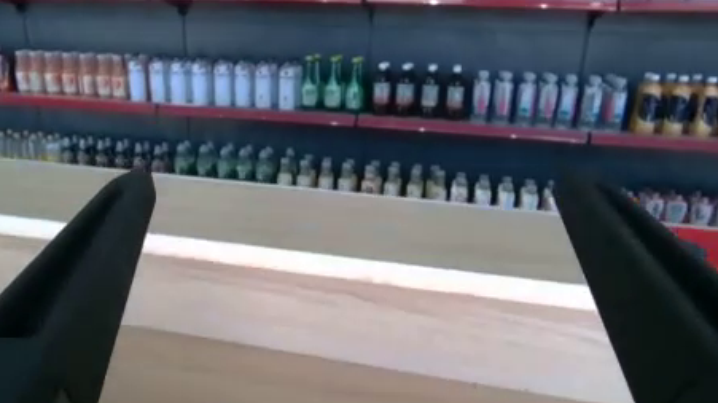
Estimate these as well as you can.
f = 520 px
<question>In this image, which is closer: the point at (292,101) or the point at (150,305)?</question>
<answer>the point at (150,305)</answer>
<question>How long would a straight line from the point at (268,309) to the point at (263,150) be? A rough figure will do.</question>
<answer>5 ft</answer>
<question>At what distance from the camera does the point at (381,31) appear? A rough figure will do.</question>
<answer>6 ft</answer>
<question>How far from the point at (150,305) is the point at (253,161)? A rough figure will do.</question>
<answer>5 ft</answer>
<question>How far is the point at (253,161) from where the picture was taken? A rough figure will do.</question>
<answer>7 ft</answer>
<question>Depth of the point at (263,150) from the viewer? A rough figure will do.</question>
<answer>6 ft</answer>
